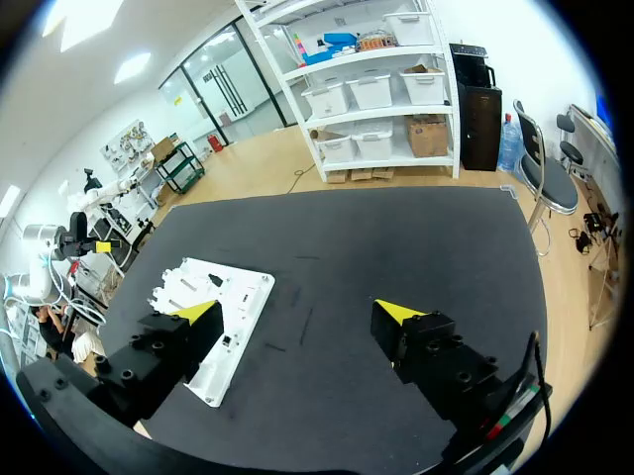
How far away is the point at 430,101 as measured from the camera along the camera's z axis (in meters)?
0.896

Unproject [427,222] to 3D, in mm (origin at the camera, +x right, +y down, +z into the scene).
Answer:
(209, -16, 318)

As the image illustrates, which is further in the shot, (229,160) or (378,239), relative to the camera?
(229,160)

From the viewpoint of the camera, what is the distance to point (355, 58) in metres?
0.875

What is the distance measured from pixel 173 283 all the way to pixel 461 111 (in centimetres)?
163.9

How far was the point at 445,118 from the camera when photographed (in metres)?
1.007

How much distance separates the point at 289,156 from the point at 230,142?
191.2 centimetres

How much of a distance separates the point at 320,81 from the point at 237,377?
5.962 feet

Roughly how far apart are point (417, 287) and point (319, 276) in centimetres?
15.4

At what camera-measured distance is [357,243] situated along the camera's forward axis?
1.138 feet

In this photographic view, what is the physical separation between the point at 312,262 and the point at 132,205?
13.139ft

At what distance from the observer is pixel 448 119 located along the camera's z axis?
995 mm

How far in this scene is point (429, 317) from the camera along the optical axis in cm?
7.5

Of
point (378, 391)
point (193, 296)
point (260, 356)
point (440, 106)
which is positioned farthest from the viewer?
point (440, 106)

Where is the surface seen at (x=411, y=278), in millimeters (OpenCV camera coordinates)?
(152, 68, 269)

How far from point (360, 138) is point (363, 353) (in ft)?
4.440

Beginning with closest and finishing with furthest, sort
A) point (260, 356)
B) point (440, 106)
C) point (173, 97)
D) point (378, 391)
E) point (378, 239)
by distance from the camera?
1. point (378, 391)
2. point (260, 356)
3. point (378, 239)
4. point (440, 106)
5. point (173, 97)

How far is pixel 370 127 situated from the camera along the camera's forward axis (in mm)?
1295

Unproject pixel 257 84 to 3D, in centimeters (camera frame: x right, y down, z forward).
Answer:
(-73.5, -222.7, 254.4)

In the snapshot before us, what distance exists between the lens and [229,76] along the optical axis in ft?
8.050

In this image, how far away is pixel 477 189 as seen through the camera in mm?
312

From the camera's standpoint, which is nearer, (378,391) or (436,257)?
(378,391)

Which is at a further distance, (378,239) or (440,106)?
(440,106)
